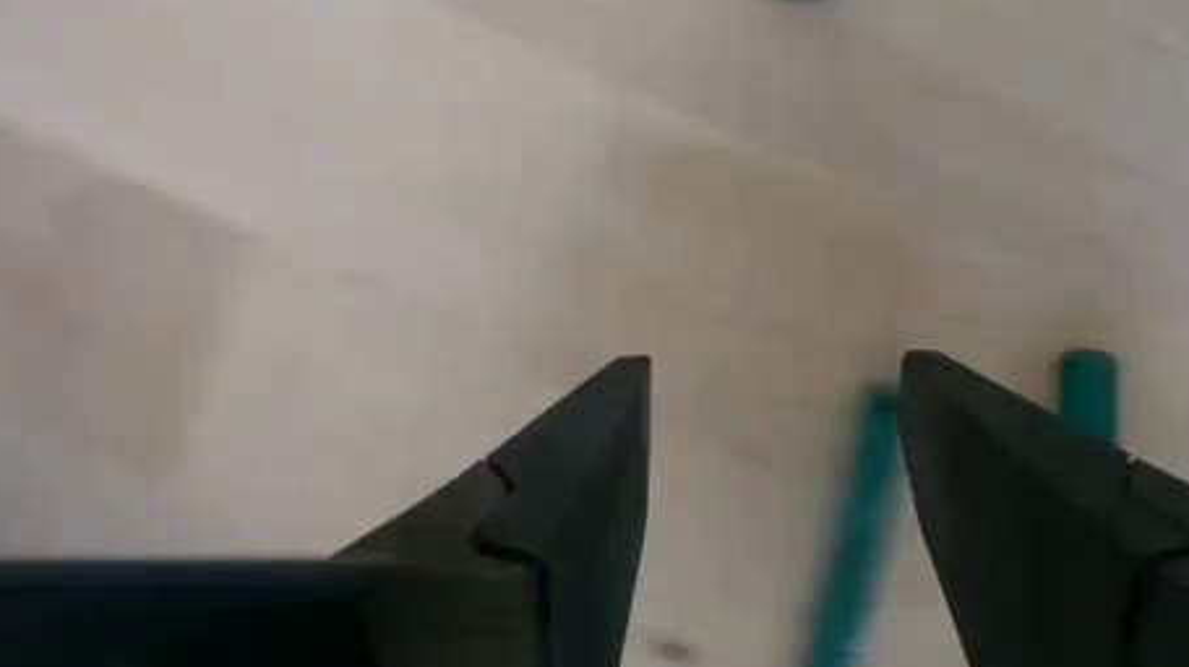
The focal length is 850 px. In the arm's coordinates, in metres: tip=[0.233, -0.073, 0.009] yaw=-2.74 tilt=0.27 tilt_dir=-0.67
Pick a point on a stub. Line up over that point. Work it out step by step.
Stub: pixel (1083, 394)
Spot straight below the gripper: (777, 352)
Error right in the image ≈ 0.044 m
Error up in the image ≈ -0.004 m
Image right, in the arm's axes = (cos(yaw), sin(yaw)) = (cos(-2.74), sin(-2.74)) = (-0.920, -0.391)
Image up, in the arm's axes = (-sin(yaw), cos(yaw)) = (0.391, -0.920)
Move = error right × image right + error up × image up = 0.044 × (-0.920, -0.391) + (-0.004) × (0.391, -0.920) = (-0.042, -0.014) m
New position = tip + move = (0.233, -0.073) + (-0.042, -0.014) = (0.191, -0.087) m
Length of the move = √((-0.042)² + (-0.014)²) = 0.044 m
Already lined up (within 0.02 m)? 0.044 ≥ 0.02, so no
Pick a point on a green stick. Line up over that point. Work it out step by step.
Green stick: pixel (846, 525)
Spot straight below the gripper: (777, 352)
Error right in the image ≈ 0.011 m
Error up in the image ≈ -0.026 m
Image right, in the arm's axes = (cos(yaw), sin(yaw)) = (cos(-2.74), sin(-2.74)) = (-0.920, -0.391)
Image up, in the arm's axes = (-sin(yaw), cos(yaw)) = (0.391, -0.920)
Move = error right × image right + error up × image up = 0.011 × (-0.920, -0.391) + (-0.026) × (0.391, -0.920) = (-0.020, 0.020) m
New position = tip + move = (0.233, -0.073) + (-0.020, 0.020) = (0.213, -0.053) m
Length of the move = √((-0.020)² + 0.020²) = 0.028 m
Already lined up (within 0.02 m)? 0.028 ≥ 0.02, so no
